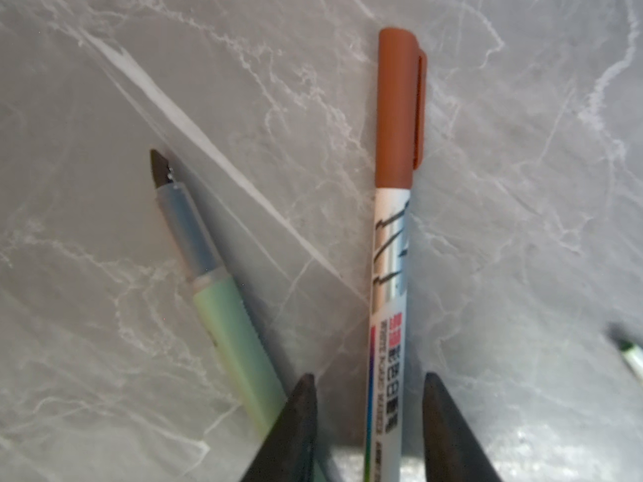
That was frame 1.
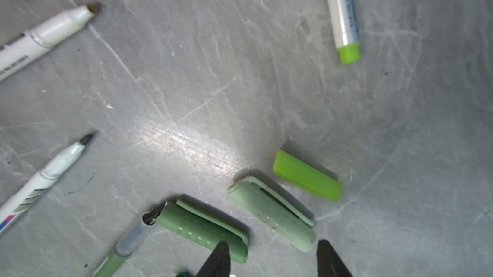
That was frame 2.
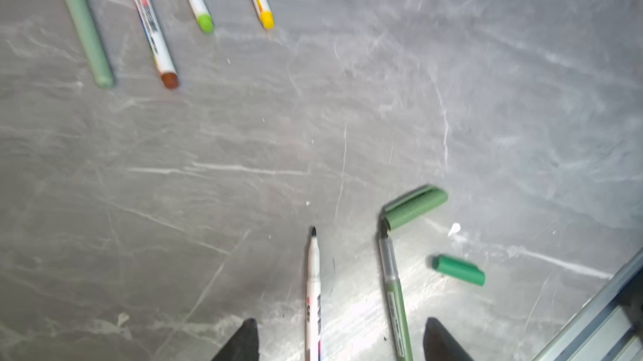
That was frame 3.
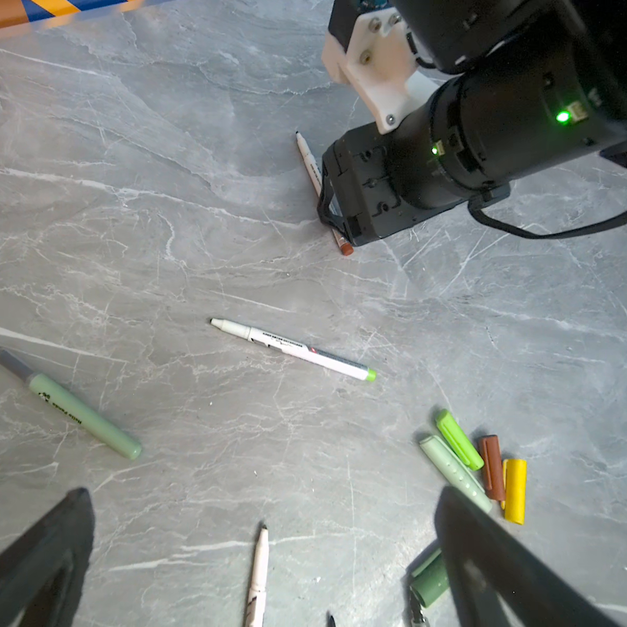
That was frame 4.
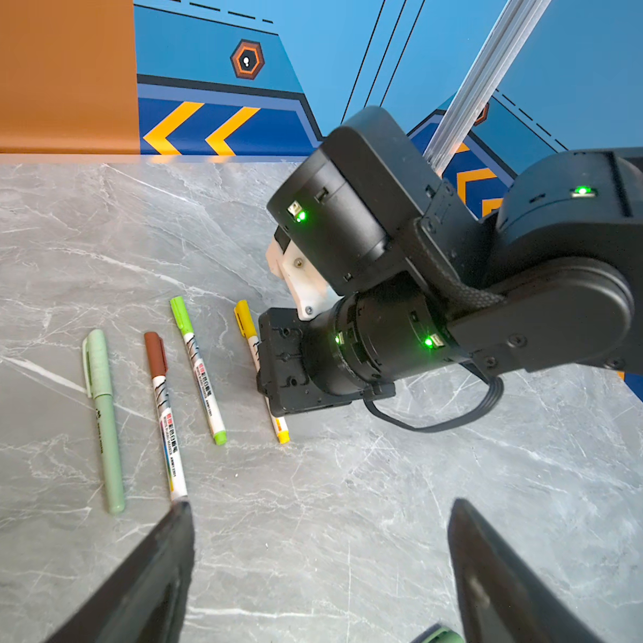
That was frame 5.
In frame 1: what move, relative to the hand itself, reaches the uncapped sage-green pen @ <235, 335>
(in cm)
Shift 3.9 centimetres left, 1.3 centimetres up and 0.7 centimetres forward.

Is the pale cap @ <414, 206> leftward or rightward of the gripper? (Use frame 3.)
Right, judging by the image.

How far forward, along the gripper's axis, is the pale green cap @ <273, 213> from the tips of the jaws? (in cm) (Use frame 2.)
Approximately 2.5 centimetres.

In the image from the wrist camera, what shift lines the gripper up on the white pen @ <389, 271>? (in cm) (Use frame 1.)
That's 0.5 centimetres right and 3.0 centimetres up.

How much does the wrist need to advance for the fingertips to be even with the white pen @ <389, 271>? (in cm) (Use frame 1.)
Around 1.2 centimetres to go.

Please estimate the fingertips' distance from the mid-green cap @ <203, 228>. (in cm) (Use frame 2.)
The mid-green cap @ <203, 228> is 5.0 centimetres away.

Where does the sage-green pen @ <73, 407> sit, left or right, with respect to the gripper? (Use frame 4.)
Confirmed: left.

